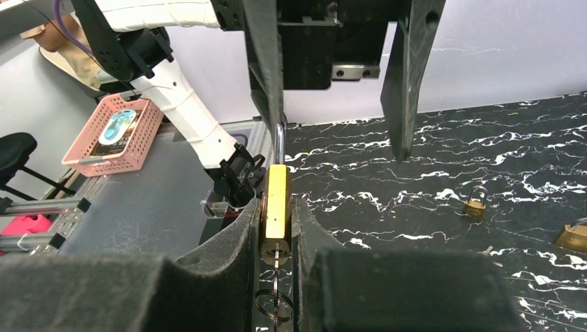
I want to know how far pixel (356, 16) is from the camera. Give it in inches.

About 7 inches.

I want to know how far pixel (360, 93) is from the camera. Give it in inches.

About 31 inches.

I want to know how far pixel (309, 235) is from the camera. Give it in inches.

About 4 inches.

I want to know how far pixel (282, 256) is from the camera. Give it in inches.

About 5 inches.

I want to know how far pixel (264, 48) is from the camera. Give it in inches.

About 7 inches.

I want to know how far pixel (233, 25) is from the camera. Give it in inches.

About 12 inches.

